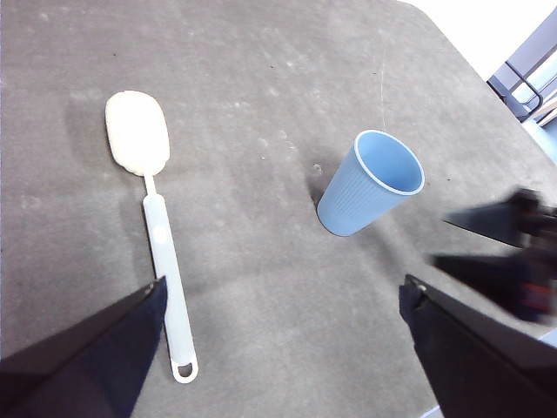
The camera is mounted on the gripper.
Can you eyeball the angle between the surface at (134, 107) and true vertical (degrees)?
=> 80 degrees.
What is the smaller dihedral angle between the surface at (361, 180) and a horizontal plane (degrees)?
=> 82 degrees.
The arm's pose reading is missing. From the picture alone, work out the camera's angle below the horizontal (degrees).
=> 47 degrees.
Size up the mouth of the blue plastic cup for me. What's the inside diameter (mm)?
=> 72 millimetres.
